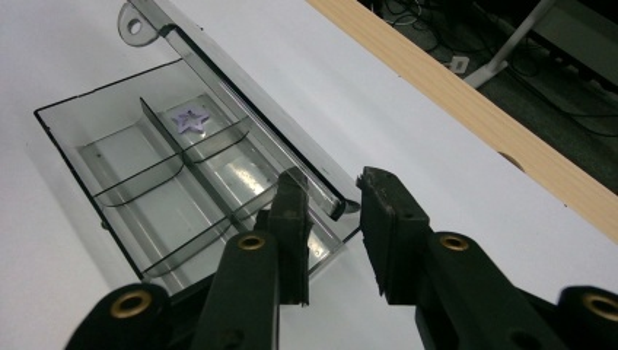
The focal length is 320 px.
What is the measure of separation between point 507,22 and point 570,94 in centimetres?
54.6

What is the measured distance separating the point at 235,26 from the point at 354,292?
0.956 feet

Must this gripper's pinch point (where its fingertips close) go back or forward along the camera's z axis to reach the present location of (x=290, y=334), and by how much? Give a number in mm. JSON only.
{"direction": "forward", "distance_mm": 85}

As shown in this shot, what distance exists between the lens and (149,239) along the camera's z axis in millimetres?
210

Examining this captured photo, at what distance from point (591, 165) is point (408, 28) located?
1.017 metres

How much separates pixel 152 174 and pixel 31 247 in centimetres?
8.2

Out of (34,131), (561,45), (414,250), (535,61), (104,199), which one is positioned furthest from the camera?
(535,61)

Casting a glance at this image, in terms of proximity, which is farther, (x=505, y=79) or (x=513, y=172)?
(x=505, y=79)

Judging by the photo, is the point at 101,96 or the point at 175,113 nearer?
the point at 101,96

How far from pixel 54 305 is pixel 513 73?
1.918 meters

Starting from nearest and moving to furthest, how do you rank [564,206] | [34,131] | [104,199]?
[104,199] < [34,131] < [564,206]

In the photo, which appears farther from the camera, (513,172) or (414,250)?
(513,172)

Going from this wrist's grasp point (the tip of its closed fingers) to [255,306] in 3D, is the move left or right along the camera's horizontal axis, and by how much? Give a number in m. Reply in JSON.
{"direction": "left", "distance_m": 0.018}

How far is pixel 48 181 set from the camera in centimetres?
21.7

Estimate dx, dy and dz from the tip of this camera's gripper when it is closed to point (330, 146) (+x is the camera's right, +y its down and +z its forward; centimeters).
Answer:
(1.0, -3.1, 16.8)

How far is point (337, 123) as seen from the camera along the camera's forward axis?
296 mm

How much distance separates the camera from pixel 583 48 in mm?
1256

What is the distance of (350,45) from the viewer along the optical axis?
362 mm

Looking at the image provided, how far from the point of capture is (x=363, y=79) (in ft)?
1.098

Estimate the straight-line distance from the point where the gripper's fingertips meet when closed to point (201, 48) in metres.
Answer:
0.125

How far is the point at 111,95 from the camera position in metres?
0.220

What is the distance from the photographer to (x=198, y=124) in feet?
0.863

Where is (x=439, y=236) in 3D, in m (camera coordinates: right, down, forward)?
(0.030, 0.015, 0.073)

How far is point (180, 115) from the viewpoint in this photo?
0.264 m

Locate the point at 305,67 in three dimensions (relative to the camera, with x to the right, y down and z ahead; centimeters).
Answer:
(-0.3, -11.0, 32.8)

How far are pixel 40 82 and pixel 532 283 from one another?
0.427 metres

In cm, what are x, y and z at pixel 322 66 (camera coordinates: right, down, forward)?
(1.5, -11.4, 33.4)
